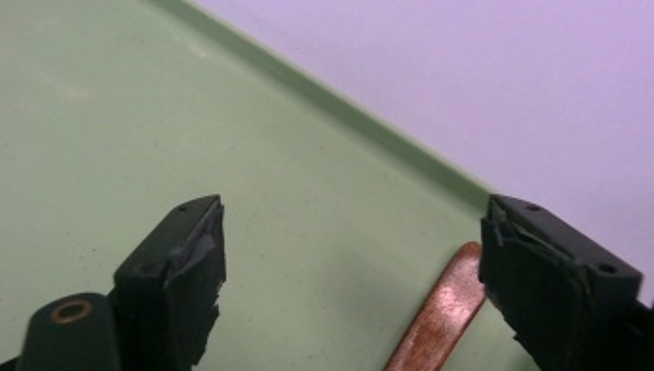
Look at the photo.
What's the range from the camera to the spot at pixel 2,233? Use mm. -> 148 millimeters
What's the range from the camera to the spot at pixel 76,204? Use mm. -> 154 millimeters
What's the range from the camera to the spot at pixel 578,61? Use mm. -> 197 millimeters
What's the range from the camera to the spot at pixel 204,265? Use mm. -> 80 millimeters
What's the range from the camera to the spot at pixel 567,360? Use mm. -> 70 millimeters
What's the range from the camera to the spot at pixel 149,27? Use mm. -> 194 millimeters
